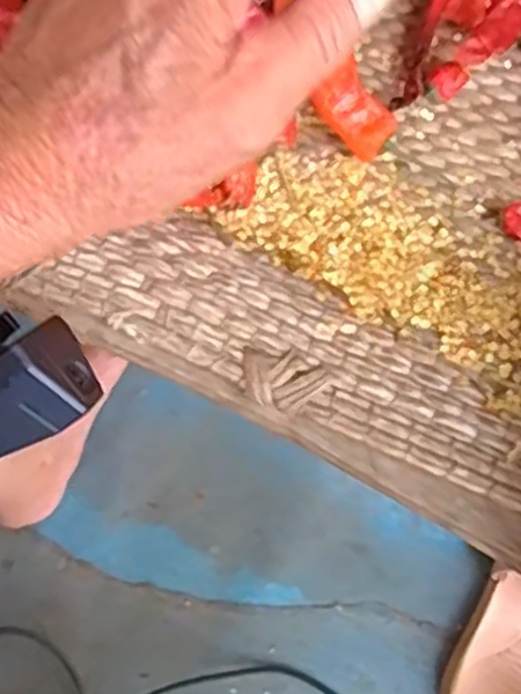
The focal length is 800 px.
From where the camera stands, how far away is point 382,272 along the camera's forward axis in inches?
12.63

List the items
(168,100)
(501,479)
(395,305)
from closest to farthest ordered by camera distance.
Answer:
(168,100) < (501,479) < (395,305)

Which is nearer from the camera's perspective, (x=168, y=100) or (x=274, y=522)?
(x=168, y=100)

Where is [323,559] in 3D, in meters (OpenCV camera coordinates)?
(0.054, 0.181, 0.674)

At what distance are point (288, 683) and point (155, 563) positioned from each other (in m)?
0.15

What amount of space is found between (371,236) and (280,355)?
71 millimetres

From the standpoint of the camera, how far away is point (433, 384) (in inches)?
11.73

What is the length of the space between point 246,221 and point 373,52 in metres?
0.10

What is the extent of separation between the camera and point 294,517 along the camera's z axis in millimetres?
676

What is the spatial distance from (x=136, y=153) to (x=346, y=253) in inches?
5.76

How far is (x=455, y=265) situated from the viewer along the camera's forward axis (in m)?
0.33

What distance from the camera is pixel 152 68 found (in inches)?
7.22

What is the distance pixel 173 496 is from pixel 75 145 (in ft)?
1.75

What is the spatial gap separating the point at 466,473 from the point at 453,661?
1.381ft

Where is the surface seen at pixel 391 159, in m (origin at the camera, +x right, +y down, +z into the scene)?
(0.056, -0.081, 0.342)

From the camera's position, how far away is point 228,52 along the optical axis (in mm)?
192

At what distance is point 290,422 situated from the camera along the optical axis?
0.950ft

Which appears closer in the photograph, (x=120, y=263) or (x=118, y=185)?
(x=118, y=185)

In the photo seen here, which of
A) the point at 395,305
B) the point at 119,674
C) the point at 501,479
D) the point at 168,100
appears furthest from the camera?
the point at 119,674

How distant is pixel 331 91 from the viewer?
12.49 inches

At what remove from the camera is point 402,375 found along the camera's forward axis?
29.9 cm

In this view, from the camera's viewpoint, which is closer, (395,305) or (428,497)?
(428,497)

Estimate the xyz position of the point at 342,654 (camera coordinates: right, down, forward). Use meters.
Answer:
(0.068, 0.257, 0.657)
